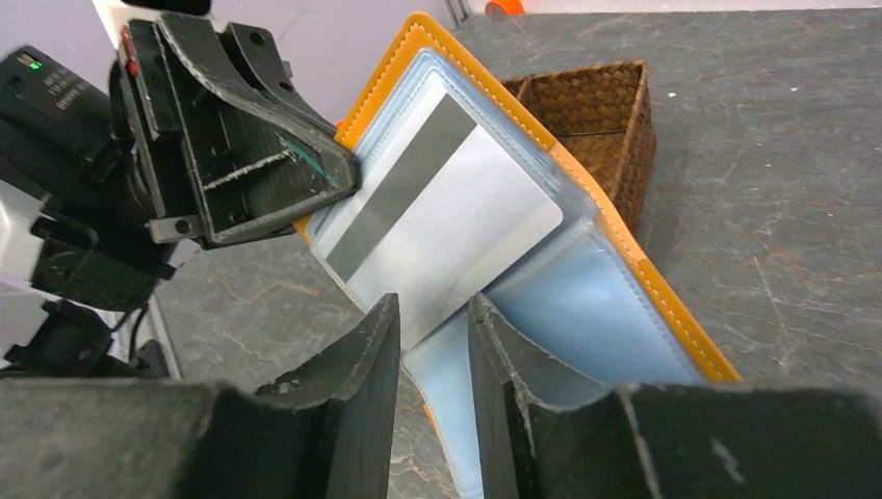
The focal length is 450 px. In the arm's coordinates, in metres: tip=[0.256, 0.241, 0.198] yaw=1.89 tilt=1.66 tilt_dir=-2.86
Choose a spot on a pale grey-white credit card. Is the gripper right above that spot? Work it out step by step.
Pale grey-white credit card: pixel (448, 212)
Where the gripper would land: (439, 308)
Offset right in the picture ≈ 0.015 m
Offset up in the picture ≈ 0.015 m
Picture right, in the arm's axes = (cos(yaw), sin(yaw)) = (cos(1.89), sin(1.89)) = (-0.314, 0.949)
Picture up, in the arm's axes = (-sin(yaw), cos(yaw)) = (-0.949, -0.314)
Move = offset right × picture right + offset up × picture up = 0.015 × (-0.314, 0.949) + 0.015 × (-0.949, -0.314) = (-0.019, 0.010) m
New position = tip + move = (0.256, 0.241) + (-0.019, 0.010) = (0.237, 0.251) m
Length of the move = √((-0.019)² + 0.010²) = 0.021 m
Lined up (within 0.02 m)? 0.021 ≥ 0.02, so no
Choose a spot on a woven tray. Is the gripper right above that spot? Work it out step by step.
Woven tray: pixel (586, 101)
Where the gripper would land: (439, 308)
Offset right in the picture ≈ 0.095 m
Offset up in the picture ≈ 0.312 m
Picture right, in the arm's axes = (cos(yaw), sin(yaw)) = (cos(1.89), sin(1.89)) = (-0.314, 0.949)
Picture up, in the arm's axes = (-sin(yaw), cos(yaw)) = (-0.949, -0.314)
Move = offset right × picture right + offset up × picture up = 0.095 × (-0.314, 0.949) + 0.312 × (-0.949, -0.314) = (-0.326, -0.008) m
New position = tip + move = (0.256, 0.241) + (-0.326, -0.008) = (-0.070, 0.233) m
Length of the move = √((-0.326)² + (-0.008)²) = 0.326 m
Lined up (within 0.02 m)? 0.326 ≥ 0.02, so no
